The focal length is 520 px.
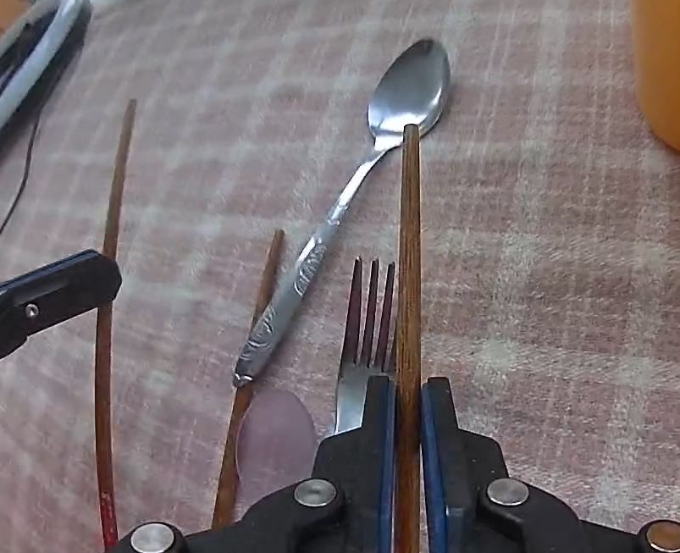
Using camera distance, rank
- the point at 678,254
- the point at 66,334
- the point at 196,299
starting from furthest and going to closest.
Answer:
the point at 66,334 → the point at 196,299 → the point at 678,254

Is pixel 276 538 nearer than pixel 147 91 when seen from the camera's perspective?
Yes

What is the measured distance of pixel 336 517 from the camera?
3.03 inches

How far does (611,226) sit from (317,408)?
125 mm

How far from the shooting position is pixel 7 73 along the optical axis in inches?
20.29

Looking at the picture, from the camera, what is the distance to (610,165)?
17.0 centimetres

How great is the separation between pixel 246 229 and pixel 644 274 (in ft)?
0.549

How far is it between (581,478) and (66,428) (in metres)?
0.250

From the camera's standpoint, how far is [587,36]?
192 mm

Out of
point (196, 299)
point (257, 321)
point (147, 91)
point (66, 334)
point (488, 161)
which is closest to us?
point (488, 161)

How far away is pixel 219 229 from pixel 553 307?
0.507 ft

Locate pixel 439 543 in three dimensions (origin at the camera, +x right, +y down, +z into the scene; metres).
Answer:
(0.014, 0.042, 0.072)

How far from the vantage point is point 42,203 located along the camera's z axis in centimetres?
33.9

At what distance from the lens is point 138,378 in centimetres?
23.5

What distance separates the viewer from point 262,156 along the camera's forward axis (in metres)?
0.247

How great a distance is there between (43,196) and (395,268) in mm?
292

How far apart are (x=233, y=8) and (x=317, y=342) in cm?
24.7

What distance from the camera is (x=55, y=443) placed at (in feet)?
0.820

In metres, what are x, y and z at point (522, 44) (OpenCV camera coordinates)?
(0.079, -0.104, 0.205)

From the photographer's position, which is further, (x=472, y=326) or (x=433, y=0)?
(x=433, y=0)

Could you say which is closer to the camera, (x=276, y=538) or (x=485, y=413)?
(x=276, y=538)

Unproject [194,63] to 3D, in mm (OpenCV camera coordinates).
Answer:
(-97, -136, 309)

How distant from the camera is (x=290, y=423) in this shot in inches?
7.11
